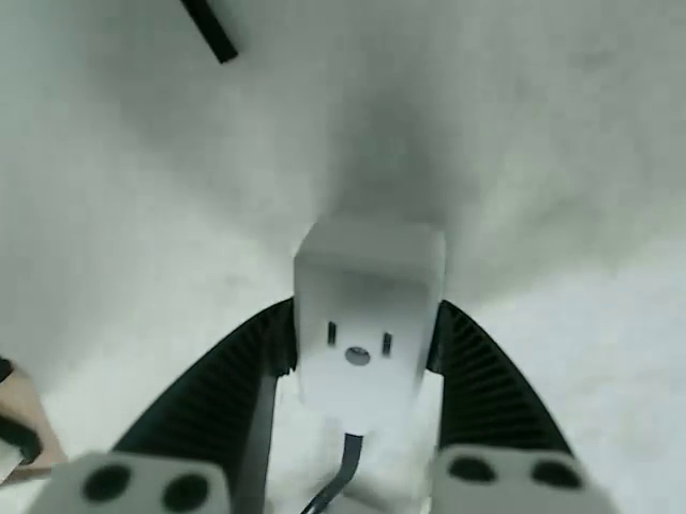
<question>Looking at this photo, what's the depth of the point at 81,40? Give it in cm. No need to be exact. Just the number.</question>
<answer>12</answer>
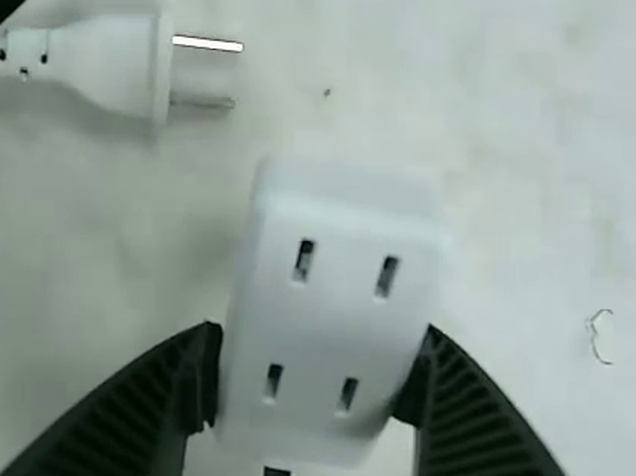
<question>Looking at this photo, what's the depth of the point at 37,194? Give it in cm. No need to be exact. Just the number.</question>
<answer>16</answer>
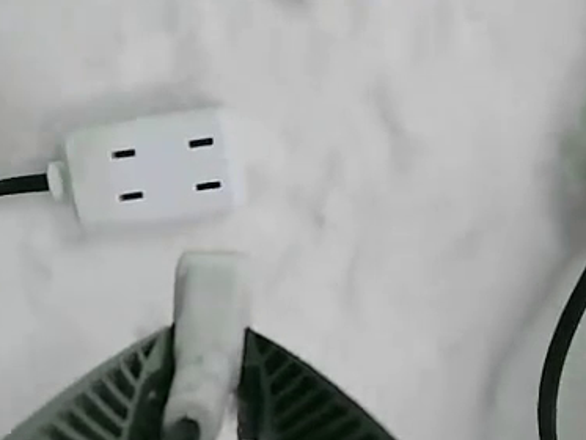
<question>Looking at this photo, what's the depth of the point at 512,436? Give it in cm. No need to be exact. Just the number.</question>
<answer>24</answer>
